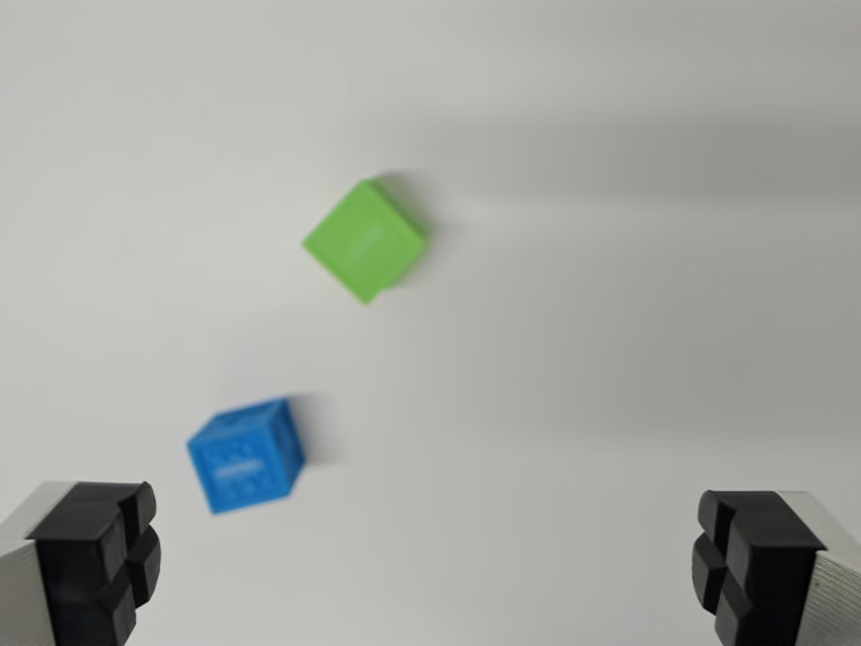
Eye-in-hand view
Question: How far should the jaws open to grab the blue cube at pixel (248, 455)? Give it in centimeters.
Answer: That'd be about 7.4 cm.

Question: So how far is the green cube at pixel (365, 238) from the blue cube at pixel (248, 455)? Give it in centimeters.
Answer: Best guess: 16.0 cm.

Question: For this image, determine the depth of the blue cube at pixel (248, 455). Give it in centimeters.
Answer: 44.0 cm from the camera.

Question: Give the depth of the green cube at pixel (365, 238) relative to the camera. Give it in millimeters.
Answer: It's about 409 mm away.

